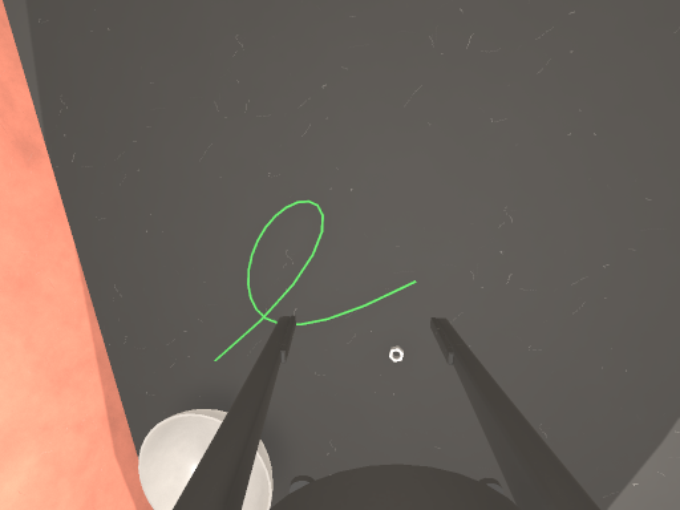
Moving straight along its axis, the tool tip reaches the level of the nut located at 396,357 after 24.3 centimetres.
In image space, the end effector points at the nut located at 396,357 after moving down.
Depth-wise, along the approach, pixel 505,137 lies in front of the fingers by 26.0 centimetres.
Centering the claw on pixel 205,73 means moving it 18.0 centimetres left and 16.7 centimetres up.
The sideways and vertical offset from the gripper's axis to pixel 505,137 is 16.5 centimetres right and 9.1 centimetres up.
